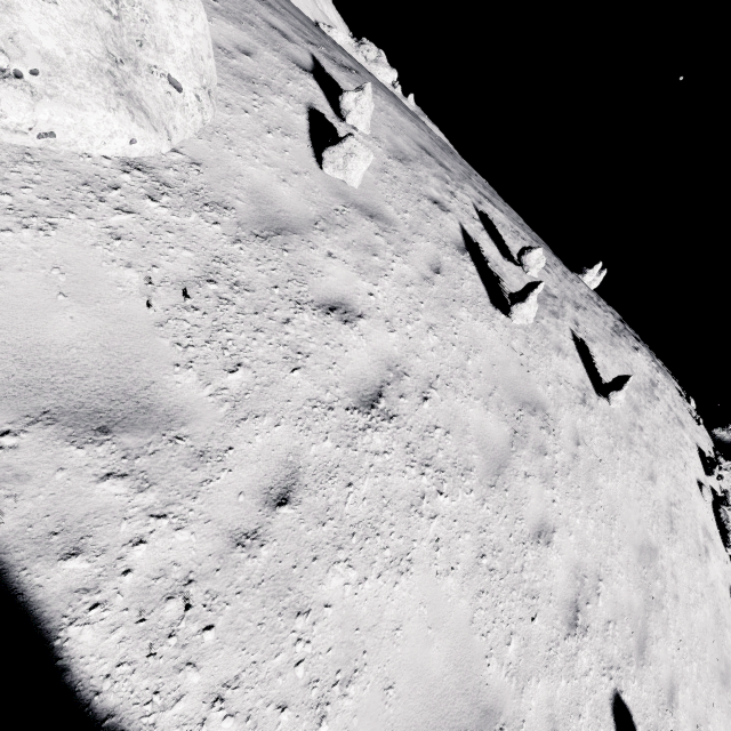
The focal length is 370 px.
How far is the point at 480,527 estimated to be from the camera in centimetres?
432

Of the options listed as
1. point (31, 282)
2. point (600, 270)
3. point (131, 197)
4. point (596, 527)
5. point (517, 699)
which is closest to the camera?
point (31, 282)

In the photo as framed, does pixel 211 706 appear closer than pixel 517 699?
Yes

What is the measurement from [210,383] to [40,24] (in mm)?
2960

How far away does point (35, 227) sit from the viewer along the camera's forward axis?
2.66 meters

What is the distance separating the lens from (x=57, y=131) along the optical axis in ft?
9.32

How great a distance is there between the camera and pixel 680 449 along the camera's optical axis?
12.1 meters

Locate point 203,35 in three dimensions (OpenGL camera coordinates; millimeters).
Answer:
(-1784, 3638, -4035)

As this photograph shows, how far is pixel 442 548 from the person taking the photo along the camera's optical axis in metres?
3.84

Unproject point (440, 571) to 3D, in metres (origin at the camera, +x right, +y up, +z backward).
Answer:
(0.76, -2.10, -3.72)

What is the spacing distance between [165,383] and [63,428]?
0.67m

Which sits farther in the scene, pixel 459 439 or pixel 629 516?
pixel 629 516

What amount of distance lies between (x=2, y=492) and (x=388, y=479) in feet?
9.44

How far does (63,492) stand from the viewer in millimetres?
2209

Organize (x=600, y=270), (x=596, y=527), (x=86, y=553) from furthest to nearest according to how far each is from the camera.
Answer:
(x=600, y=270), (x=596, y=527), (x=86, y=553)

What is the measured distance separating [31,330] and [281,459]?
1948 millimetres

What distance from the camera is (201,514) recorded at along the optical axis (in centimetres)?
261

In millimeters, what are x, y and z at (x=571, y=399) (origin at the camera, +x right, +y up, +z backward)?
(4151, -678, -7359)

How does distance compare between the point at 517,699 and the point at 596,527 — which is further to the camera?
the point at 596,527

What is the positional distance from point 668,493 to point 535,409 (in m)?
6.32

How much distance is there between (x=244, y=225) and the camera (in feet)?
12.6

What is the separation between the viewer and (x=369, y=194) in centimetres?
561

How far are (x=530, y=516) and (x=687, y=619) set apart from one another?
19.0ft
